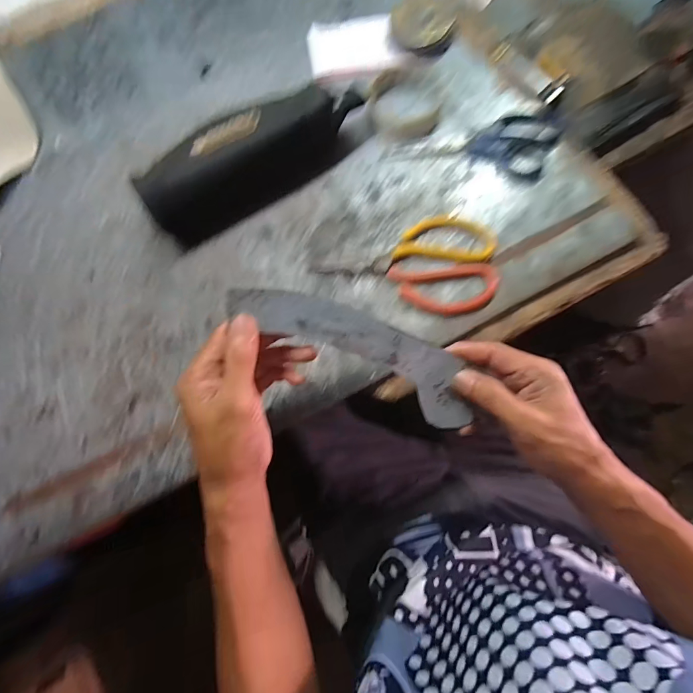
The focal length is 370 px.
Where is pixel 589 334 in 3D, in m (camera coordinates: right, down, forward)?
(0.804, -0.041, 1.241)

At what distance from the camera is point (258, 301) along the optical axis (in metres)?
0.27

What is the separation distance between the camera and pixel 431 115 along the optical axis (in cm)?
41.5

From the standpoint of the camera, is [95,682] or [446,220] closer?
[446,220]

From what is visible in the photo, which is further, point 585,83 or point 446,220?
point 585,83

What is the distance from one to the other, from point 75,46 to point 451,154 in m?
0.51

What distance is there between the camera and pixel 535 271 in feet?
1.19

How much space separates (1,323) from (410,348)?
1.423ft

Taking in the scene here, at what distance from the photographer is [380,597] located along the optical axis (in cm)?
44.2

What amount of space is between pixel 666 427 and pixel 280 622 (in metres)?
1.37

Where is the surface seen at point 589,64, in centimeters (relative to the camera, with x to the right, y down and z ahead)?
(30.1, -34.8, 46.3)

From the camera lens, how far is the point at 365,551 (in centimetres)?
50.9

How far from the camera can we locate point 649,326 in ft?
4.02

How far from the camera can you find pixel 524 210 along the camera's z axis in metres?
0.38

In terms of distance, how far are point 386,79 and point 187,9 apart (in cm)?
29.0

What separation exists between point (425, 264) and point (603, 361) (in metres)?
1.15

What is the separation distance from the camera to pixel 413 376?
301 mm

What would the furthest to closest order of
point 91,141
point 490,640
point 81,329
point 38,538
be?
point 91,141, point 81,329, point 38,538, point 490,640

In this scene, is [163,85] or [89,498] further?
[163,85]

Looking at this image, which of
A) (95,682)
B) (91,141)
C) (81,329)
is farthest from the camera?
(95,682)

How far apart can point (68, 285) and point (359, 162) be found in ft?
1.14

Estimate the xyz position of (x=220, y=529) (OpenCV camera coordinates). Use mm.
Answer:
(-88, 128, 262)

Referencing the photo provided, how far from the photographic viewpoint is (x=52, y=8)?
19.76 inches
